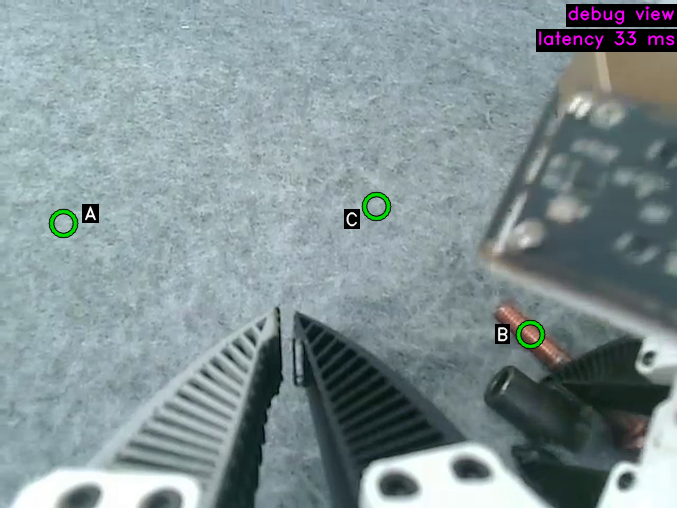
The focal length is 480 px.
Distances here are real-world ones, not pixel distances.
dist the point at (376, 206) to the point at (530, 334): 0.082 meters.
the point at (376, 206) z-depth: 0.212 meters.
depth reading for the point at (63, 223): 0.184 meters.
